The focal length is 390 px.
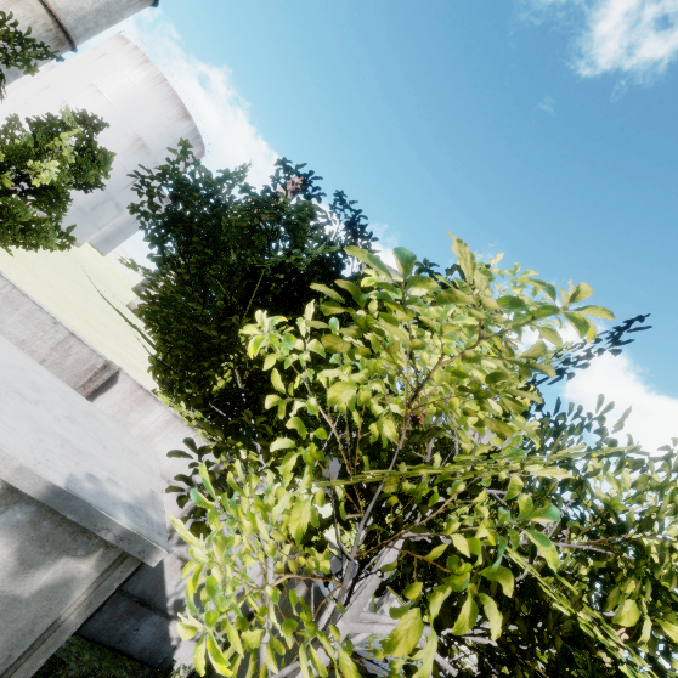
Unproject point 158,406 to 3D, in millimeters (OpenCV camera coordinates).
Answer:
(-3178, 1186, 7094)

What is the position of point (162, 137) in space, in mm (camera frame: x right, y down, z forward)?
(-35373, -40608, 79246)

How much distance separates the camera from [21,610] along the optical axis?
10.9ft

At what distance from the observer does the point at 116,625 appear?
7.38m

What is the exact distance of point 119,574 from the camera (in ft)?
11.8

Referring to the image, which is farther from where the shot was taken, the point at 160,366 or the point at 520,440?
the point at 160,366

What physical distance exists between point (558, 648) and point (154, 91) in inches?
3764

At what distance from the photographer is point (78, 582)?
3.47 metres

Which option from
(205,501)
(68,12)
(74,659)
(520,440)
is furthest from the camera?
(68,12)

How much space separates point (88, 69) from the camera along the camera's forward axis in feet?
238

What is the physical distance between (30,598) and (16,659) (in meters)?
0.51

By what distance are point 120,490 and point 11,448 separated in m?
1.10

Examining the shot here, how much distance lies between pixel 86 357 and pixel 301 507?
568cm

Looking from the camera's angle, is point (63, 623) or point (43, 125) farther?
point (43, 125)

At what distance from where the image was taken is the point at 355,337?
6.34 ft

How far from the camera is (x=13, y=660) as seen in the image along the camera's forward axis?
11.0 feet

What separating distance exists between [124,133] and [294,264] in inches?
3401

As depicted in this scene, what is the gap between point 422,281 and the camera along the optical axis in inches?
55.9

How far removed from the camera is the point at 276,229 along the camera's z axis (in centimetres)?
752

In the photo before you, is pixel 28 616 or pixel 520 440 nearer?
pixel 520 440

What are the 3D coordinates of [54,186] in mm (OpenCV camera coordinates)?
(-9163, -4946, 12922)

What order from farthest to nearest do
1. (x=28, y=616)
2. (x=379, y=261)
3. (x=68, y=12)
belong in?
(x=68, y=12) → (x=28, y=616) → (x=379, y=261)

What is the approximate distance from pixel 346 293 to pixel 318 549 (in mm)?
3980
